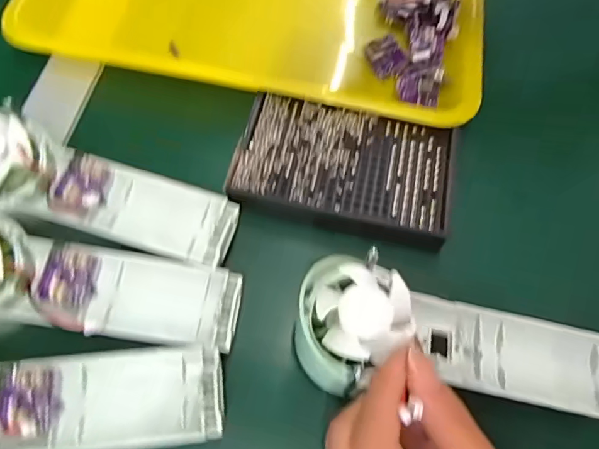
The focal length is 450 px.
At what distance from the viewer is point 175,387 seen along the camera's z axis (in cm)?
22.5

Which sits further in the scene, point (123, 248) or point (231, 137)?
point (231, 137)

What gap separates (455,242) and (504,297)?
5.3 cm

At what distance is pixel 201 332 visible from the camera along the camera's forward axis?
23.1 cm

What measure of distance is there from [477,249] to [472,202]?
3.7 cm

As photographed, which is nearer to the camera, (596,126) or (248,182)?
(248,182)

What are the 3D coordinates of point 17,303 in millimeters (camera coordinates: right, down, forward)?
(-147, 41, 228)

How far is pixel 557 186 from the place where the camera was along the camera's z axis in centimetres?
33.6

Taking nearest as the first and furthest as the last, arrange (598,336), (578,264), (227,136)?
1. (598,336)
2. (578,264)
3. (227,136)

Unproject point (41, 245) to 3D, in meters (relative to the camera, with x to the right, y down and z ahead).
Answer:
(-0.142, 0.012, 0.241)

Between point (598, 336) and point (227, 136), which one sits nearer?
point (598, 336)

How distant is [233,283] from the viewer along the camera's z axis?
0.813 ft

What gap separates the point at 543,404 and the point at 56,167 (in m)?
0.294

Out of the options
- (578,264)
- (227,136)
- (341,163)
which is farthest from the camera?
(227,136)

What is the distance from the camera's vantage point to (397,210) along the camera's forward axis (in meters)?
0.281

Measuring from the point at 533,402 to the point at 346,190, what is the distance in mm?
151

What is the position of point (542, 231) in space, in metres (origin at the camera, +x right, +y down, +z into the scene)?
(0.180, 0.005, 0.336)

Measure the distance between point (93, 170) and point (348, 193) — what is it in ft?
0.511

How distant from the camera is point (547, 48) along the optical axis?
0.355 m

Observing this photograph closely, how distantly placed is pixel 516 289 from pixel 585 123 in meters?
0.136

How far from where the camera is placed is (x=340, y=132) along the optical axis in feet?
0.983

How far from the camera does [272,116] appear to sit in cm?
30.1

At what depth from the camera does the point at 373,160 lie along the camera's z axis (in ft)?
0.969
